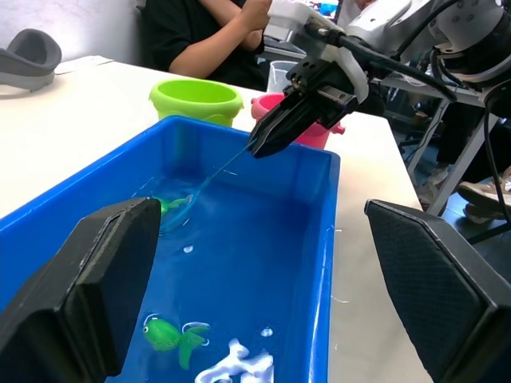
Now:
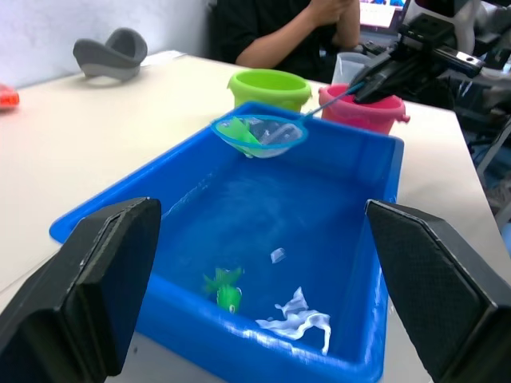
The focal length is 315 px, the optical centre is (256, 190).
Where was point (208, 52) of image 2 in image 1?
[139, 58]
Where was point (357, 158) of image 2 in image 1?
[293, 175]
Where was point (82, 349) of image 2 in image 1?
on the gripper
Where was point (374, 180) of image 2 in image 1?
[313, 197]
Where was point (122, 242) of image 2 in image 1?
on the gripper
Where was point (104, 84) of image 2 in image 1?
[6, 94]
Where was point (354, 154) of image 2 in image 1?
[289, 171]
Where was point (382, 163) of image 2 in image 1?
[319, 179]
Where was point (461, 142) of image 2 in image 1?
[394, 149]
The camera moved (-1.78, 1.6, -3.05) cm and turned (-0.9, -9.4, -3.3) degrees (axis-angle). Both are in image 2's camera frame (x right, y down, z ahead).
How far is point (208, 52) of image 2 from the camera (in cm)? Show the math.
Match in image 1: (139, 58)
Lens distortion: small
Corrected for the turn = (139, 58) rotated by (0.9, 9.4, 3.3) degrees = (202, 53)
Parallax in x = 202 - 208 = -6 px, too small to triangulate
Estimated depth ≈ 98.6 cm
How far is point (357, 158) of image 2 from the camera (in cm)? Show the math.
Match in image 1: (293, 175)
Lens distortion: small
Corrected for the turn = (293, 175) rotated by (0.9, 9.4, 3.3) degrees = (348, 173)
Parallax in y = 173 - 158 = 15 px
Pixels from centre = 173 - 190 = -17 px
Depth = (focal length × move down - pixels from centre × move ahead) / parallax = (315 × 1.6 - (-17) × (-3.05)) / 15 = (504 - 51.85) / 15 = 452.15 / 15 = 30.1 cm
